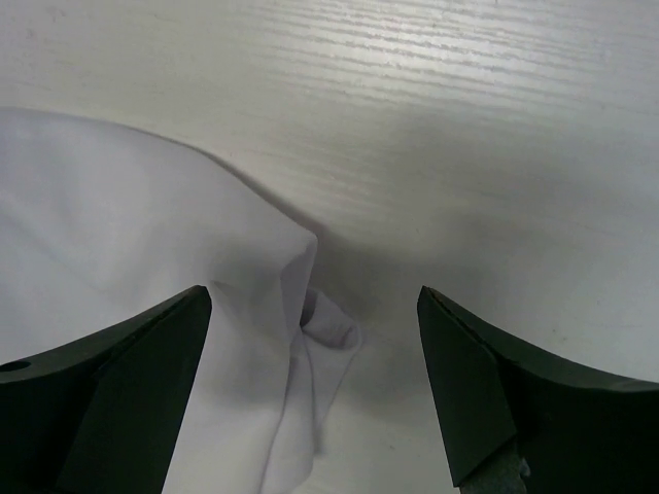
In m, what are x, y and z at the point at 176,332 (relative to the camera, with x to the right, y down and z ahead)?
(-0.046, 0.024, 0.119)

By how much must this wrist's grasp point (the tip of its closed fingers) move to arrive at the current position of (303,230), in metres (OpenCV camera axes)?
(-0.006, -0.027, 0.031)

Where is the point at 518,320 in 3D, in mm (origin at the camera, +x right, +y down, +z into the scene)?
(81, 29, 172)

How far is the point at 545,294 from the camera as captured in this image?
0.166 meters

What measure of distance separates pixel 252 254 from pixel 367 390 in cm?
8.8

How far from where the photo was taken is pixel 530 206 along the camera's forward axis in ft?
0.512

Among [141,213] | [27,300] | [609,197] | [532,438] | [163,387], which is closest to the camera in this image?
[532,438]

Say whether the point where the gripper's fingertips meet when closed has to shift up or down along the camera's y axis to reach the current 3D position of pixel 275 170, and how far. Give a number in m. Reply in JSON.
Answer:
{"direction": "up", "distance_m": 0.052}

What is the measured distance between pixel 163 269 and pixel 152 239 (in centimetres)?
1.6

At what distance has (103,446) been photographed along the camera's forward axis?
0.082 m

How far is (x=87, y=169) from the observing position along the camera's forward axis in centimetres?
19.6

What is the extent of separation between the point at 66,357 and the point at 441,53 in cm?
14.8

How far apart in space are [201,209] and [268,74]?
6.8 cm

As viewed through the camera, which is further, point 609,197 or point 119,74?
point 119,74

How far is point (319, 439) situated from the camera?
219 millimetres

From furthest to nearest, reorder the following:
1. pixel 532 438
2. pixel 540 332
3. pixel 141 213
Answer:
pixel 141 213
pixel 540 332
pixel 532 438

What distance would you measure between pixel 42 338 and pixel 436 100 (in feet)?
0.849

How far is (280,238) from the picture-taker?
7.22 inches

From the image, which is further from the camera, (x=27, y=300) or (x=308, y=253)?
(x=27, y=300)

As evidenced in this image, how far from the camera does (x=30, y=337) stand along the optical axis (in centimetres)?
24.6

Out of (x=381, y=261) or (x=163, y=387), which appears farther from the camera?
(x=381, y=261)

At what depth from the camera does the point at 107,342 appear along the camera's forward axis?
0.091 metres

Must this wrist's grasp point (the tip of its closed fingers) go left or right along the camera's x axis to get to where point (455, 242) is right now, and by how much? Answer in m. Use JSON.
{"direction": "right", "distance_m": 0.059}

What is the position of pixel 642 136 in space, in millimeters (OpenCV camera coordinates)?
(110, -41, 140)

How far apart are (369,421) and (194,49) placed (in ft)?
0.630

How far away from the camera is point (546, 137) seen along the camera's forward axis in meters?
0.147

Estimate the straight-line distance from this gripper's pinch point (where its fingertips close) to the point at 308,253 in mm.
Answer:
38
